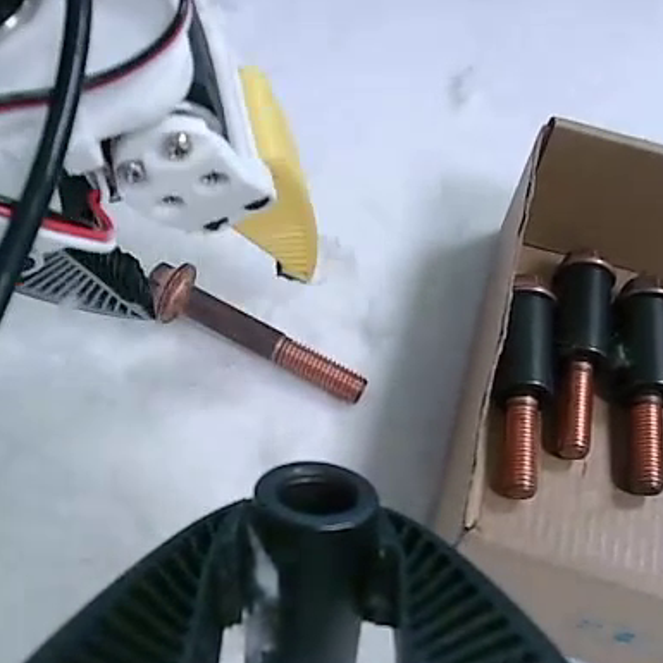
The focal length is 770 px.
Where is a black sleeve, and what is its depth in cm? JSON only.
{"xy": [312, 584], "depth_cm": 11.7}
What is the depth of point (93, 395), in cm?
23.2
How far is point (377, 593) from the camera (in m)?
0.121
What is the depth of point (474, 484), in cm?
18.0
